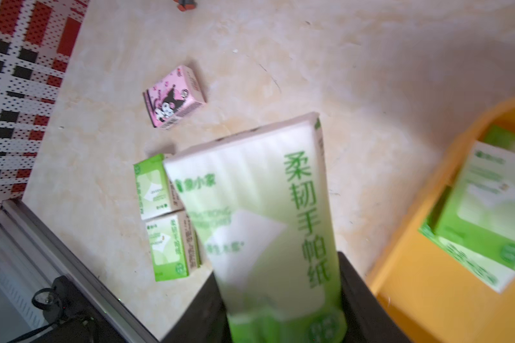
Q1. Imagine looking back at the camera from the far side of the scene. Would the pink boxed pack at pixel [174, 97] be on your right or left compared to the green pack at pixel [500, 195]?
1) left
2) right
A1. 2)

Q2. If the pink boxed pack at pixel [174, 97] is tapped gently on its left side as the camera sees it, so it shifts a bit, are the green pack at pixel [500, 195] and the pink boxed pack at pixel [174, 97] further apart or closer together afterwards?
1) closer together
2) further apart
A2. 1)

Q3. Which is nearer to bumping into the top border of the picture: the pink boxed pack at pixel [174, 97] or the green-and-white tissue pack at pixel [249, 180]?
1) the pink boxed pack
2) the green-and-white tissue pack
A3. 1)

